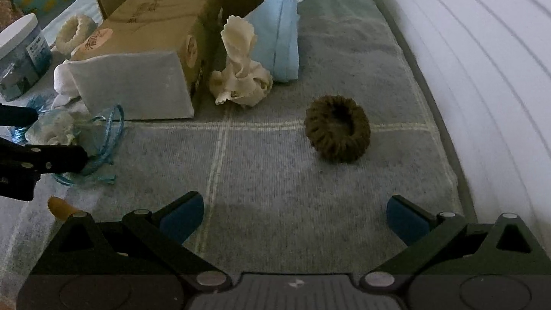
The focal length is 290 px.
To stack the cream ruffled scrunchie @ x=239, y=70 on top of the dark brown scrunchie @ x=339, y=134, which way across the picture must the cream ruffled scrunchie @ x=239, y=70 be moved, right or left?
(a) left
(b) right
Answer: b
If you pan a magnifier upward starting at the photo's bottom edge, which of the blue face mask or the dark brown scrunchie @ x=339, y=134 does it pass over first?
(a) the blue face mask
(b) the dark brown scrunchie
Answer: b
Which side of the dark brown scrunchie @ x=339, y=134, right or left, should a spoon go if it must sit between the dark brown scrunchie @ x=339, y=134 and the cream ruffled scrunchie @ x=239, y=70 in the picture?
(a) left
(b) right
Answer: a
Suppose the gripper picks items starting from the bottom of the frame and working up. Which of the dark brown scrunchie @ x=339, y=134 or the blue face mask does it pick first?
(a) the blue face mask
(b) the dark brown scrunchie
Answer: b
